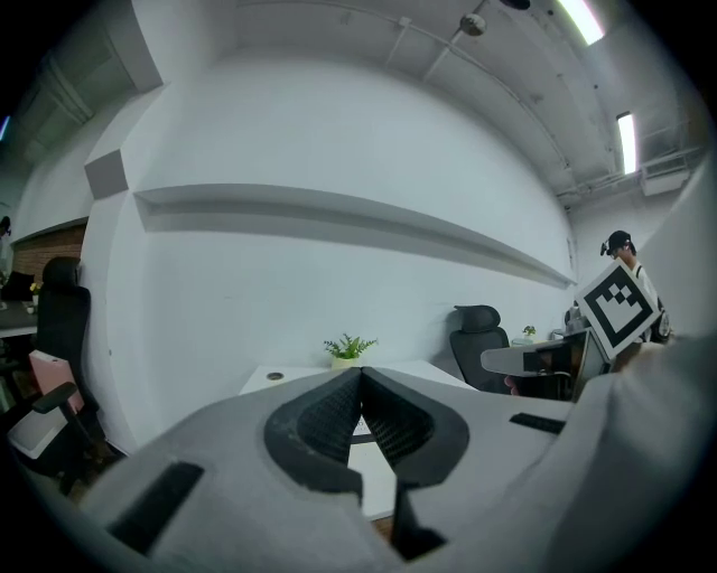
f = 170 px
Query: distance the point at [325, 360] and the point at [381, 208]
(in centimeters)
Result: 73.5
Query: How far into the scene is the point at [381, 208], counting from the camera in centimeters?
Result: 71.8
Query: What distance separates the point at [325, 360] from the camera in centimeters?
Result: 72.0
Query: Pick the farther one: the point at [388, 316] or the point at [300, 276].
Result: point at [388, 316]
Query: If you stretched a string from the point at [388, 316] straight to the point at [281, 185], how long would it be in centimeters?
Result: 74.0
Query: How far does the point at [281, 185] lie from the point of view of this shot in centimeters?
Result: 54.9
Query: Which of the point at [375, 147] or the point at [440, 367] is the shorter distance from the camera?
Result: point at [375, 147]
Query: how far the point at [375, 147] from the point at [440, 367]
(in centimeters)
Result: 126.5
